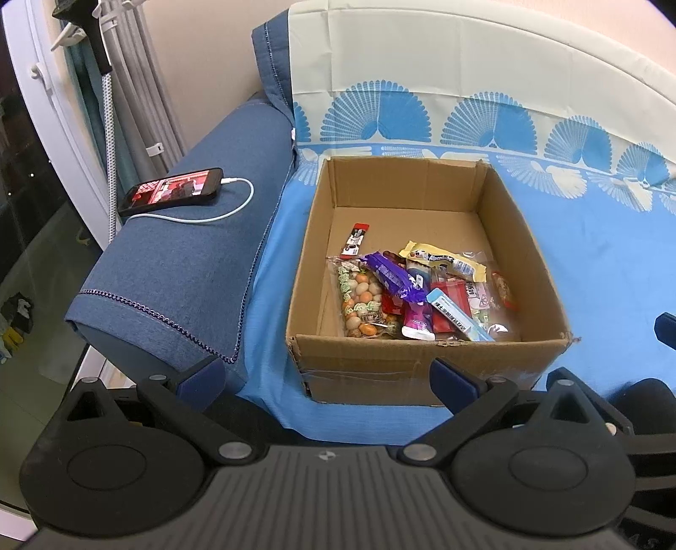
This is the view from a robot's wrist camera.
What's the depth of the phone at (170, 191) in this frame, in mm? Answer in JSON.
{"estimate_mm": 395}
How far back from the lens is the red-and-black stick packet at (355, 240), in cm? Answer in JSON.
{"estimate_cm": 47.6}
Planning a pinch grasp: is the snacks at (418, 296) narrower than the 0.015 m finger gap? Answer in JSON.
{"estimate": false}
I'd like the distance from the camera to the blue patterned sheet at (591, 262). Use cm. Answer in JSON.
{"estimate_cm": 44.4}
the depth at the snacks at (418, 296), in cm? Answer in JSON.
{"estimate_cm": 34.3}
